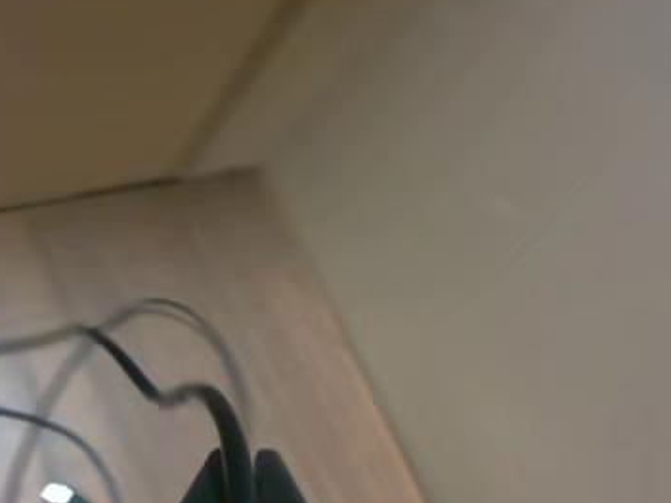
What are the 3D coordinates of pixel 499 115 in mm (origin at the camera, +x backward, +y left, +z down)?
(-507, -126, -106)

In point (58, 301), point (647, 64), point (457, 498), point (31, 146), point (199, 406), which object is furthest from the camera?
point (457, 498)

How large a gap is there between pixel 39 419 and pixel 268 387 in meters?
0.219

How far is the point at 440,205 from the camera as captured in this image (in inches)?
22.31

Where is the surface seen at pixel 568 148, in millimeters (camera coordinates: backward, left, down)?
(-476, -166, -75)

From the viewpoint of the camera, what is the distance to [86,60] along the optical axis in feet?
1.354

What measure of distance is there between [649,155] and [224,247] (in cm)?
39.3

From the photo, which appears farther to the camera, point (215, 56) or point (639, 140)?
point (215, 56)

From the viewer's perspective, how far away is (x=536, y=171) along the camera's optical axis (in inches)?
19.57

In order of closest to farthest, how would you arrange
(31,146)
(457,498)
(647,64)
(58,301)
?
(647,64)
(31,146)
(58,301)
(457,498)

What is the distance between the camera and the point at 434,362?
61.1 cm

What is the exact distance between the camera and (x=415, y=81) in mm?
555

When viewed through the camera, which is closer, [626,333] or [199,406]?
[626,333]

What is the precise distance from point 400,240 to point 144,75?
0.923ft

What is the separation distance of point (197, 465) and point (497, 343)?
282 mm

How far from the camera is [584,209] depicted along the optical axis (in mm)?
478

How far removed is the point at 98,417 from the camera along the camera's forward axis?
499 mm

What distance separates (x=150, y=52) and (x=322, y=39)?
164 millimetres

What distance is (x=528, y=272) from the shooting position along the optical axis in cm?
52.2

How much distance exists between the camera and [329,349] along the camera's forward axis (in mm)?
671

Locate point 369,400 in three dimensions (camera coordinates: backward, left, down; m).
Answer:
(-0.670, -0.034, 0.159)

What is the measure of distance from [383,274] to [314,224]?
0.340 ft

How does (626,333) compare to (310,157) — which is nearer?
(626,333)
